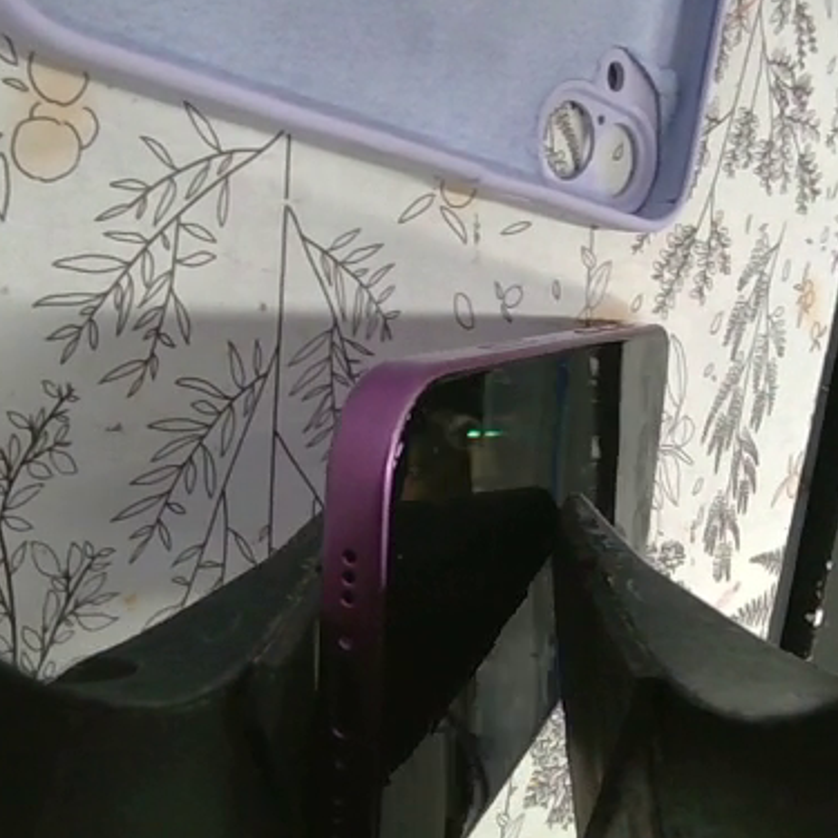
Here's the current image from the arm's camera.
Is 2.1 cm more than the distance from the fingertips to the phone seen at column 459, row 454?
A) No
B) Yes
A)
Is 5 cm more than the distance from the fingertips to the lavender case seen at column 490, row 23?
A) Yes
B) No
B)
